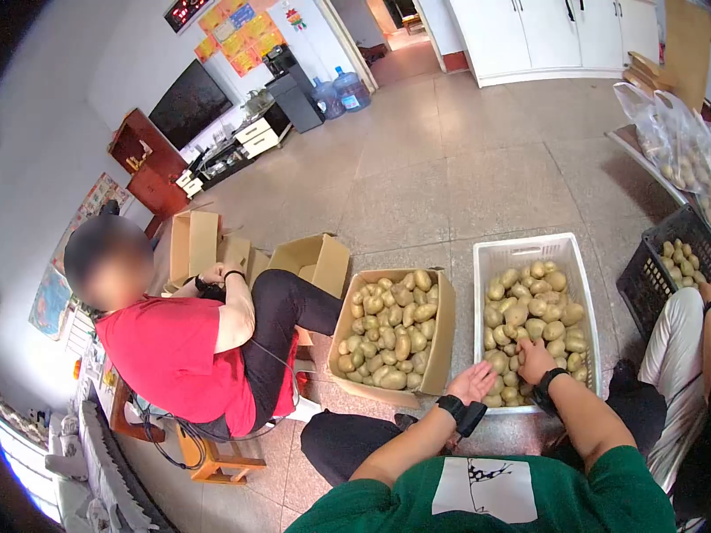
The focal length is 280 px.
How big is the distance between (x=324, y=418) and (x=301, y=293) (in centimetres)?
40.8

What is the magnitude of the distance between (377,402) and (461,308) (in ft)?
1.506

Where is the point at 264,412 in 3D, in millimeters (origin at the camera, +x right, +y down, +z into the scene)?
(-294, 461, 746)

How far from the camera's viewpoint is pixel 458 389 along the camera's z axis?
1.602 feet

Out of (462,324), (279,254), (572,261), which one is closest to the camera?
(572,261)

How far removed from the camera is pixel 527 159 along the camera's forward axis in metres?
1.199

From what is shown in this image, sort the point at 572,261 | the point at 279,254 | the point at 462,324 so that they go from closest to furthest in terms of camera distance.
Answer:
the point at 572,261
the point at 462,324
the point at 279,254

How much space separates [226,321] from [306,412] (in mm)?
475

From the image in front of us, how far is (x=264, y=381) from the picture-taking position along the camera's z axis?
745 millimetres

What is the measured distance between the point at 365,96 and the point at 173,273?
8.343 feet

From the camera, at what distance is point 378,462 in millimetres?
364

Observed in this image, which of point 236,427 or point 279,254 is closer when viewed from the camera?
point 236,427

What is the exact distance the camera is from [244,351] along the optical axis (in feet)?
2.279

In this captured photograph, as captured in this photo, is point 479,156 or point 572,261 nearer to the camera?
point 572,261

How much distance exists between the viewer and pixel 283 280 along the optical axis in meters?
0.790

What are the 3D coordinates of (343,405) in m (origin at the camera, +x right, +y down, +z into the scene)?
(-0.054, 0.537, 0.965)

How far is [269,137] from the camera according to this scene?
2.842 metres

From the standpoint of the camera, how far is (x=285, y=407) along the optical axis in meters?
0.815

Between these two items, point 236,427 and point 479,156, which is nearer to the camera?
point 236,427

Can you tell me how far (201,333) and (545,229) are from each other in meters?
1.249

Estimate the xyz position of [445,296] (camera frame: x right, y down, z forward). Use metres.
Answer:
(0.278, 0.093, 0.815)

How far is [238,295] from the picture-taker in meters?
0.710

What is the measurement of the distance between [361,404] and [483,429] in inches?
17.62
